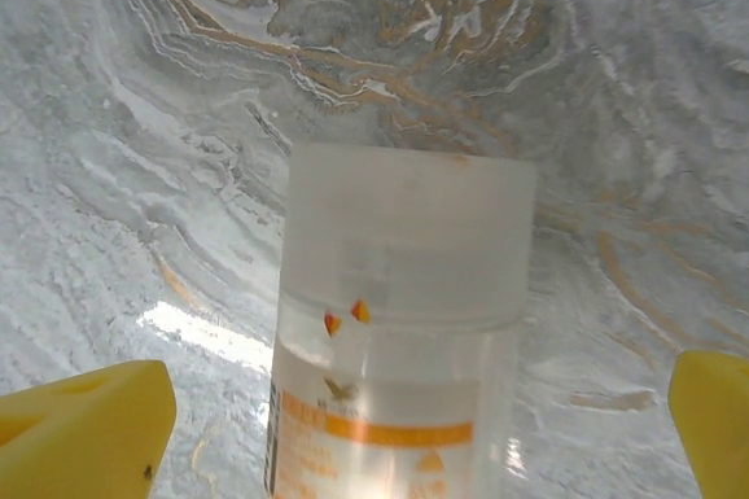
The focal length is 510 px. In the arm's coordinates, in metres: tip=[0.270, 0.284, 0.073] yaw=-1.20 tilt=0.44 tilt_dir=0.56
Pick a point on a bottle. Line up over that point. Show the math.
Bottle: pixel (407, 243)
Going straight down, the gripper lands at: (422, 376)
Offset right in the image ≈ -0.003 m
Offset up in the image ≈ 0.025 m
Image right, in the arm's axes = (cos(yaw), sin(yaw)) = (cos(-1.20), sin(-1.20)) = (0.362, -0.932)
Image up, in the arm's axes = (-sin(yaw), cos(yaw)) = (0.932, 0.362)
Move = offset right * image right + offset up * image up = -0.003 * (0.362, -0.932) + 0.025 * (0.932, 0.362) = (0.022, 0.012) m
Goal = tip + move = (0.270, 0.284) + (0.022, 0.012) = (0.292, 0.296) m
Length of the move = sqrt(0.022^2 + 0.012^2) = 0.025 m
Already lined up (within 0.02 m)? 0.025 >= 0.02, so no
